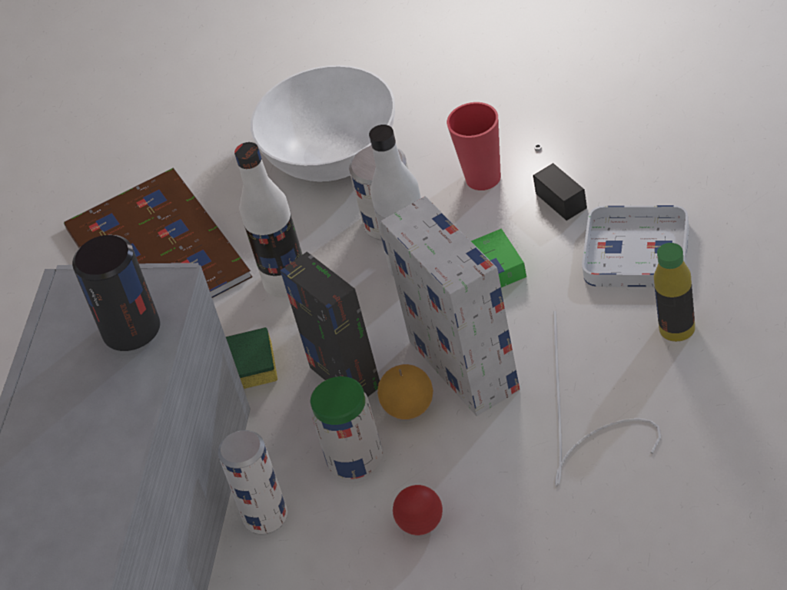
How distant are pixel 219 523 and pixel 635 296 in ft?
1.911

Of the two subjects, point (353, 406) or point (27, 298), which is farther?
point (27, 298)

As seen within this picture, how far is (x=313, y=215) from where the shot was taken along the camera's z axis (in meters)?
2.600

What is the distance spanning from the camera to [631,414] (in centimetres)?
228.3

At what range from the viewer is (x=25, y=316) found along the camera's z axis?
256.1 centimetres

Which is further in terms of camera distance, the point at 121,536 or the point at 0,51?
the point at 0,51

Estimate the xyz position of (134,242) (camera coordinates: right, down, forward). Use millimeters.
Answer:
(-344, -70, 2604)

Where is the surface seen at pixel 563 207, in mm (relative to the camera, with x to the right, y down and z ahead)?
(218, -111, 2498)

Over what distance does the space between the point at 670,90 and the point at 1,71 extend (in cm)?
100.2

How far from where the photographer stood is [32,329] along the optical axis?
2.178m

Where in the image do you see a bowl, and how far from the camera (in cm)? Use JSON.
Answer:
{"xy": [320, 120], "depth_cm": 270.6}

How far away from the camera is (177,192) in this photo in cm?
265.6

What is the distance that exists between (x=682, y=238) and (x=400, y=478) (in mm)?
488

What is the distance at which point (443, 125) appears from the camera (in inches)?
105.40

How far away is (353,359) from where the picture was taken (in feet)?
7.586

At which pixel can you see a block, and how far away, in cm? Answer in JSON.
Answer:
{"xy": [559, 191], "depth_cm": 250.1}

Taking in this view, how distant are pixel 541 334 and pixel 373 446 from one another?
10.69 inches

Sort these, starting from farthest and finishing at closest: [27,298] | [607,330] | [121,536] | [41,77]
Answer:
[41,77] > [27,298] > [607,330] > [121,536]

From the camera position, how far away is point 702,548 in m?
2.140
